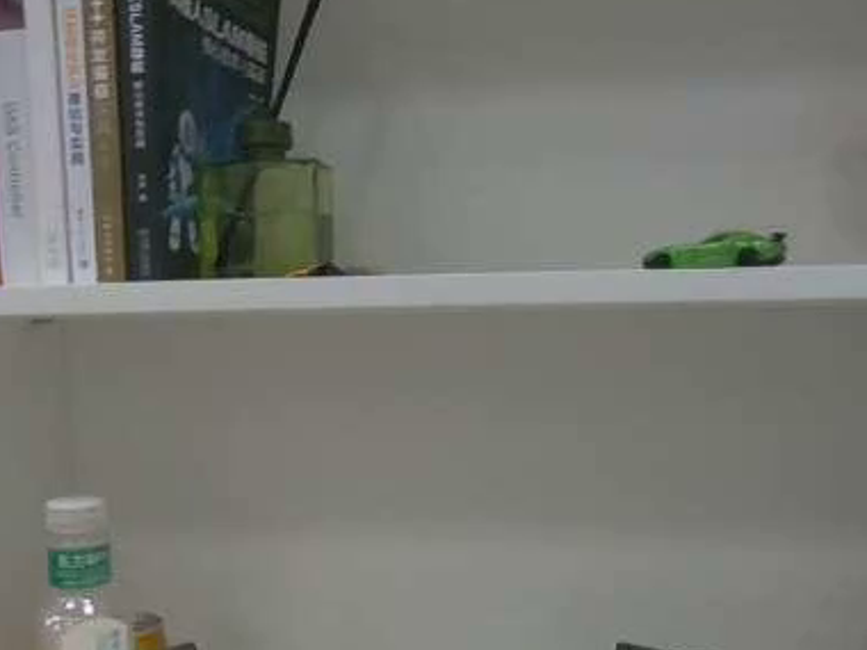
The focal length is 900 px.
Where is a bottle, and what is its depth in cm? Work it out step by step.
Location: (263, 204)
Endpoints: (200, 198), (332, 192)
Apparent span = sqrt((332 - 200)^2 + (198 - 192)^2) = 132 px
Physical span ≈ 9.5 cm
Depth = focal length * physical span / apparent span = 900 * 9.5 / 132 = 64.8 cm
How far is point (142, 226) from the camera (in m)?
0.585
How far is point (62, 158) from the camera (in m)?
0.588
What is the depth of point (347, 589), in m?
0.798
